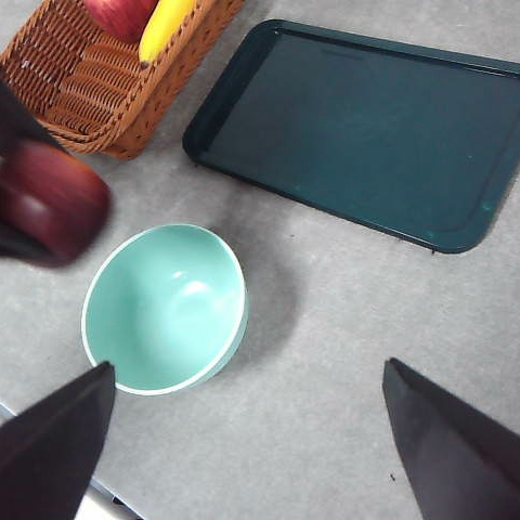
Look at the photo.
### The dark flat tray at pixel (372, 131): how long?
0.270 meters

### Which is further into the scene, the dark flat tray at pixel (372, 131) or the plum at pixel (52, 206)?
the dark flat tray

### Distance of the bowl at pixel (166, 307) from the lens?
0.377 meters

### Based on this photo, what's the distance between the bowl at pixel (166, 307) and the dark flat tray at pixel (372, 131)?
0.215 meters

